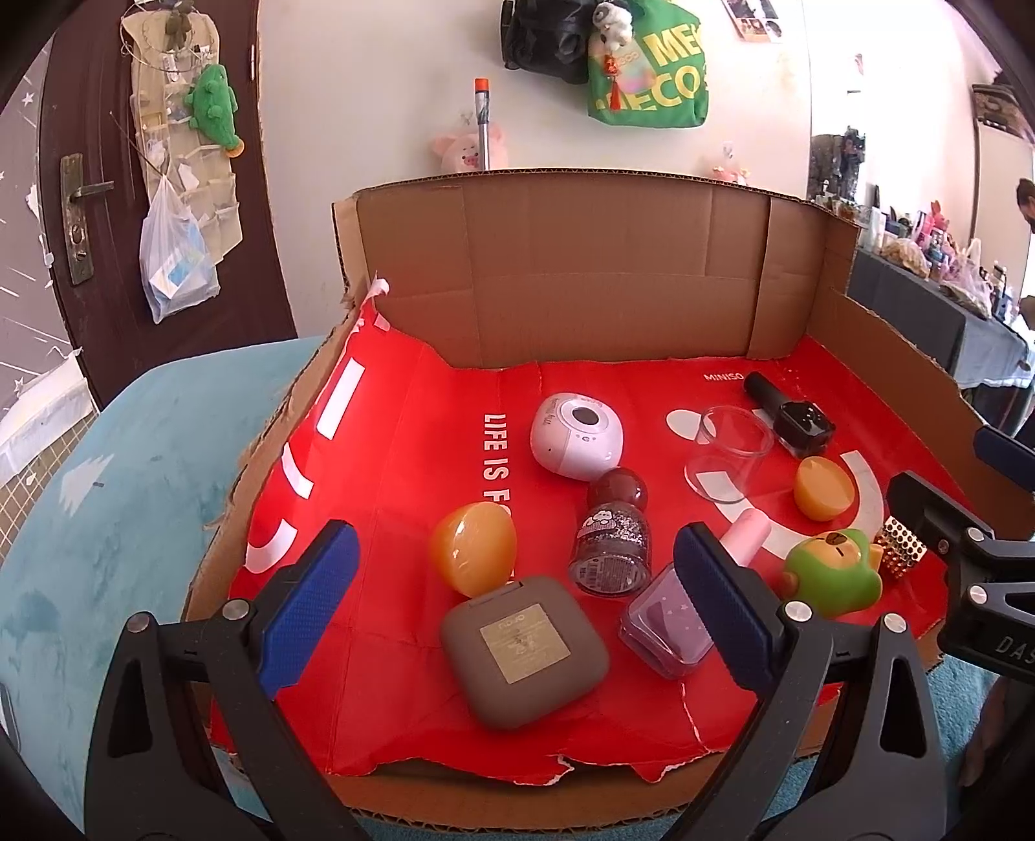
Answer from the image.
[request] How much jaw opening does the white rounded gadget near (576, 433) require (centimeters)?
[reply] 4.5 centimeters
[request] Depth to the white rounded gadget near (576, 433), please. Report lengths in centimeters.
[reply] 18.3 centimeters
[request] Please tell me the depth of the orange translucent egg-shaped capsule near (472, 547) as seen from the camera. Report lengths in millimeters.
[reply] 134 millimeters
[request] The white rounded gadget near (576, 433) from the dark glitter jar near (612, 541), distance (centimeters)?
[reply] 6.2 centimeters
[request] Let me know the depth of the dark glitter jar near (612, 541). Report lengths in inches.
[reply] 5.2 inches
